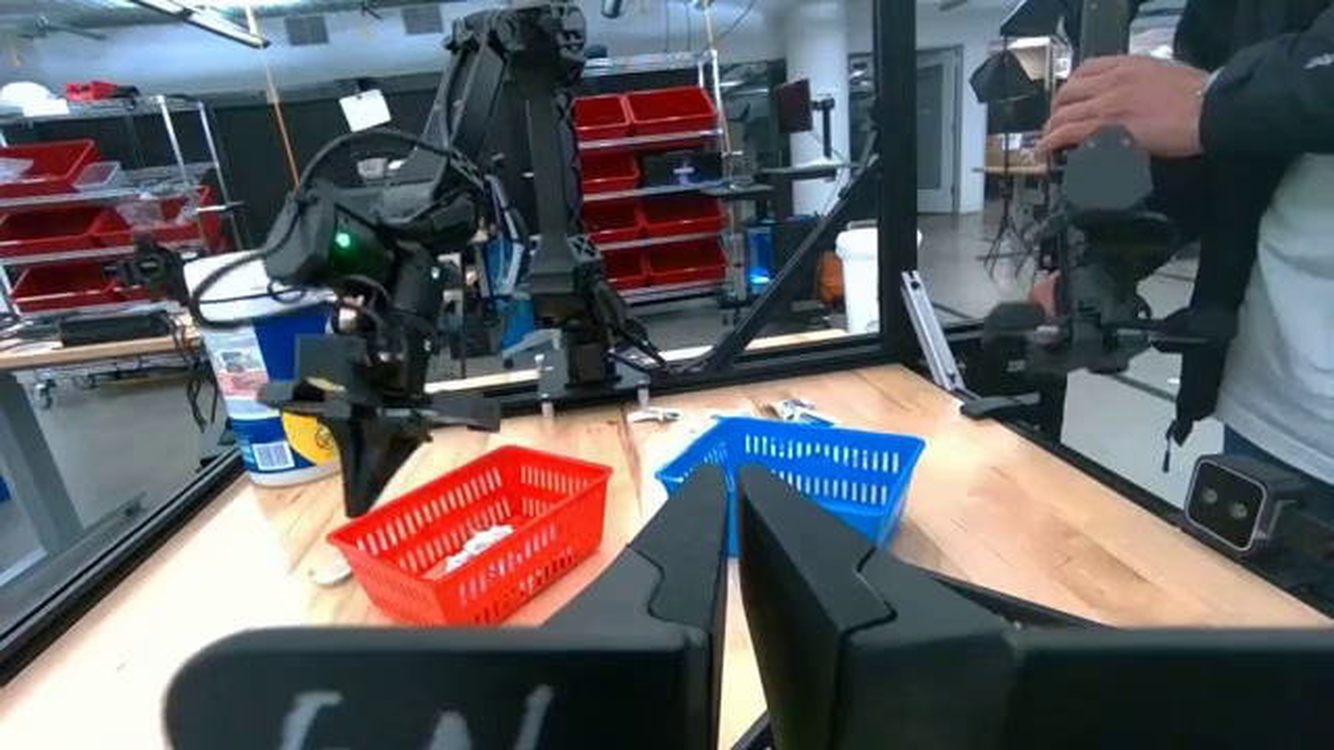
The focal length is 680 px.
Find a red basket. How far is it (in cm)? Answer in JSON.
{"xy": [534, 490], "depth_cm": 50.4}
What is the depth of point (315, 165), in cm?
47.1
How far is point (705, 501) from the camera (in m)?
0.089
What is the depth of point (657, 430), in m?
0.677
